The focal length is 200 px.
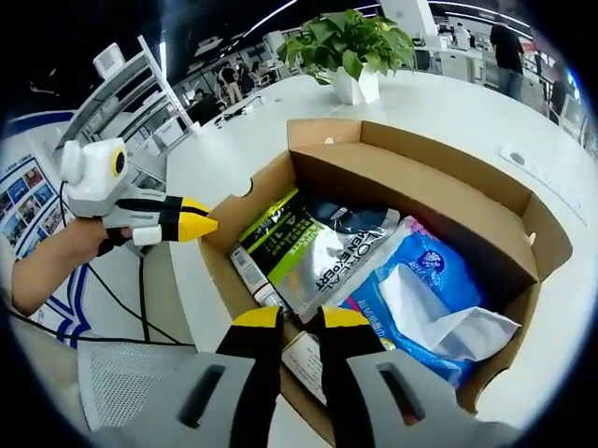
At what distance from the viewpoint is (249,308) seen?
0.521 ft

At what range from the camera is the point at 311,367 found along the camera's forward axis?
10.3cm

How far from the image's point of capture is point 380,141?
0.28 m

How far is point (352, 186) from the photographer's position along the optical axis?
182mm

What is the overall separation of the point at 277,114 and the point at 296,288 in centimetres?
68.0

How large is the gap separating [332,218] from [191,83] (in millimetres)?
6820

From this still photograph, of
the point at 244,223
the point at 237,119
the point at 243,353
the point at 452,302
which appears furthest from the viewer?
the point at 237,119

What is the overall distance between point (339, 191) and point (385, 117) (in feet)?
1.09

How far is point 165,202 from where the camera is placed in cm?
19.0

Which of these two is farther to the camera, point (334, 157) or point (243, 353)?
point (334, 157)

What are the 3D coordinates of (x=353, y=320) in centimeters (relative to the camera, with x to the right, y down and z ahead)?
(2.7, 5.0, 8.6)

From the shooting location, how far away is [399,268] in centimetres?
10.3

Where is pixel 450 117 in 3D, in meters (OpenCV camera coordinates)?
(0.366, -0.250, 0.319)

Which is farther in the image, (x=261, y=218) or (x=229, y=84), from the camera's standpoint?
(x=229, y=84)

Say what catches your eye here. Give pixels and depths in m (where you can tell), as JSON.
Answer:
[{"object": "open cardboard shoe box", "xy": [420, 159], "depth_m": 0.238}, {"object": "potted green plant", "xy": [351, 47]}, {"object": "white table", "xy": [466, 103]}, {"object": "grey mesh chair", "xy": [131, 383]}]

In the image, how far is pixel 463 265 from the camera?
0.10m

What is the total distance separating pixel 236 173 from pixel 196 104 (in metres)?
2.31

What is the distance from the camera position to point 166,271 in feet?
5.11
